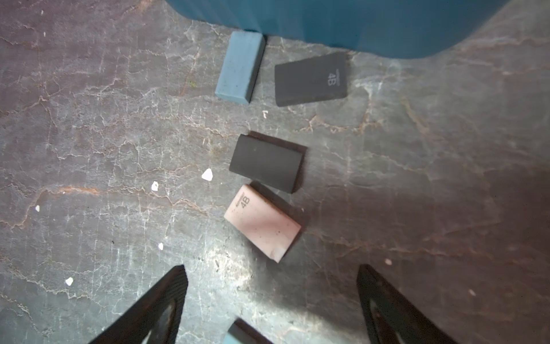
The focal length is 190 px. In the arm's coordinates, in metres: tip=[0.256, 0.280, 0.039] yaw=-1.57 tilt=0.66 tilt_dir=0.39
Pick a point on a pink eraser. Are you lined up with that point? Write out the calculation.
Pink eraser: at (268, 227)
Spot straight below the gripper: (285, 261)
Error right in the image ~ -0.008 m
Error up in the image ~ 0.020 m
Image right, in the arm's axes = (cos(yaw), sin(yaw)) = (cos(-1.57), sin(-1.57)) = (0.001, -1.000)
Image up, in the arm's axes = (-sin(yaw), cos(yaw)) = (1.000, 0.001)
Move = error right * image right + error up * image up = -0.008 * (0.001, -1.000) + 0.020 * (1.000, 0.001) = (0.020, 0.008) m
Target = tip + move = (0.256, 0.280) + (0.020, 0.008) = (0.276, 0.288) m
Length of the move = sqrt(0.020**2 + 0.008**2) = 0.022 m
Lined up (within 0.02 m)? 0.022 >= 0.02, so no
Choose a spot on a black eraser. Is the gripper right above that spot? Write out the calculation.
Black eraser: at (312, 79)
Spot straight below the gripper: (285, 261)
Error right in the image ~ 0.020 m
Error up in the image ~ 0.105 m
Image right, in the arm's axes = (cos(yaw), sin(yaw)) = (cos(-1.57), sin(-1.57)) = (0.001, -1.000)
Image up, in the arm's axes = (-sin(yaw), cos(yaw)) = (1.000, 0.001)
Move = error right * image right + error up * image up = 0.020 * (0.001, -1.000) + 0.105 * (1.000, 0.001) = (0.105, -0.020) m
Target = tip + move = (0.256, 0.280) + (0.105, -0.020) = (0.361, 0.260) m
Length of the move = sqrt(0.105**2 + (-0.020)**2) = 0.107 m
Lined up (within 0.02 m)? 0.107 >= 0.02, so no
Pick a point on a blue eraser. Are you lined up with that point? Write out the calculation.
Blue eraser: at (247, 43)
Spot straight below the gripper: (285, 261)
Error right in the image ~ -0.024 m
Error up in the image ~ 0.136 m
Image right, in the arm's axes = (cos(yaw), sin(yaw)) = (cos(-1.57), sin(-1.57)) = (0.001, -1.000)
Image up, in the arm's axes = (-sin(yaw), cos(yaw)) = (1.000, 0.001)
Move = error right * image right + error up * image up = -0.024 * (0.001, -1.000) + 0.136 * (1.000, 0.001) = (0.136, 0.024) m
Target = tip + move = (0.256, 0.280) + (0.136, 0.024) = (0.392, 0.304) m
Length of the move = sqrt(0.136**2 + 0.024**2) = 0.138 m
Lined up (within 0.02 m)? 0.138 >= 0.02, so no
